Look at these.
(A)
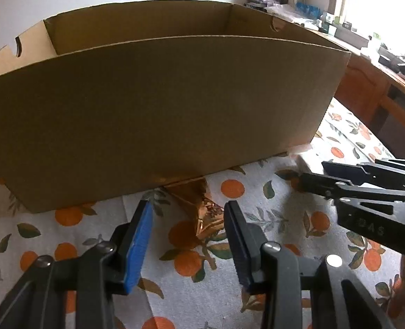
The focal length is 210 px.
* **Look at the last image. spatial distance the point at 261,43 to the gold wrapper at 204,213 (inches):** 4.5
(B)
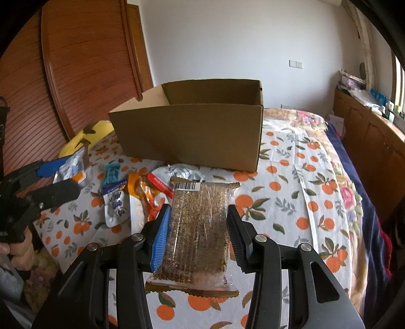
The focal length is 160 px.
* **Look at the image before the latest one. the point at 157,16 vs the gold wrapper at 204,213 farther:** point at 157,16
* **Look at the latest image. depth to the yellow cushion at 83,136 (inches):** 23.9
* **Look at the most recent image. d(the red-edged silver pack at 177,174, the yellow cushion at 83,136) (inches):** 26.1
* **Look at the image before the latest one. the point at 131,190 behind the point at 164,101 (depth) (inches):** 2.1
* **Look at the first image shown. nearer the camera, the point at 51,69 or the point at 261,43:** point at 51,69
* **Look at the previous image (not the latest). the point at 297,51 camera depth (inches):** 4.7
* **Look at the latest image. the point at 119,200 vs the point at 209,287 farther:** point at 119,200
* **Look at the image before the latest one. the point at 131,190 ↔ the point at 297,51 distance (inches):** 6.3
